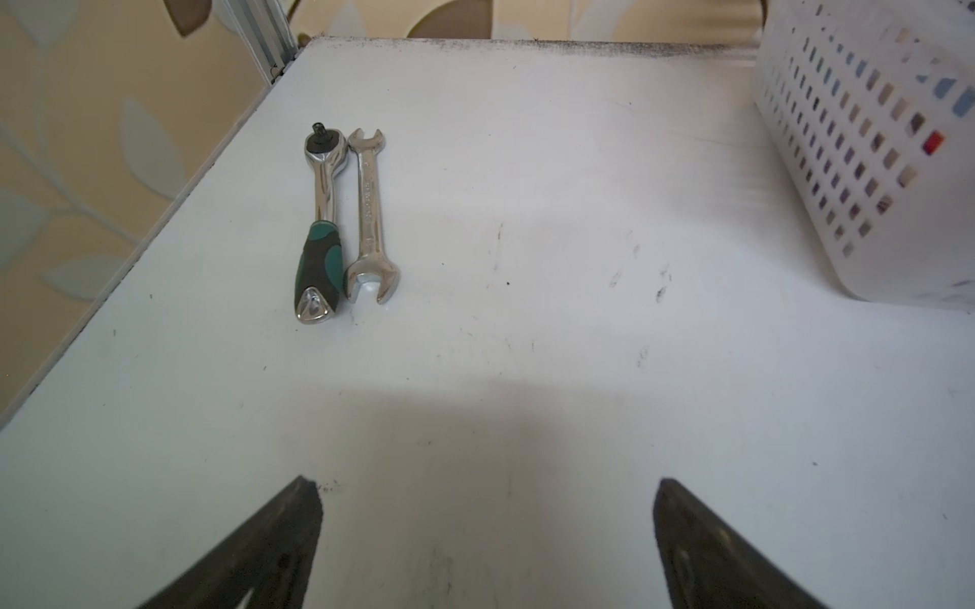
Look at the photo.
Operator check: the ratchet seen at (318, 226) left or right of TCP? Format: JSON
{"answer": "left"}

How much lateral travel brings the tool tip in line with the wrench seen at (369, 210) (mm)? Format: JSON Positive means right.
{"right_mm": -75}

What is the forward (approach-axis) distance from the jaw tips to the ratchet seen at (318, 226) (mm)? Format: JSON
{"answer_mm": 142}

Give the up/down error between the gripper's forward axis and the wrench seen at (369, 210), measured in the wrist camera view. Give it in mm. Format: JSON Positive means up.
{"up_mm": 38}

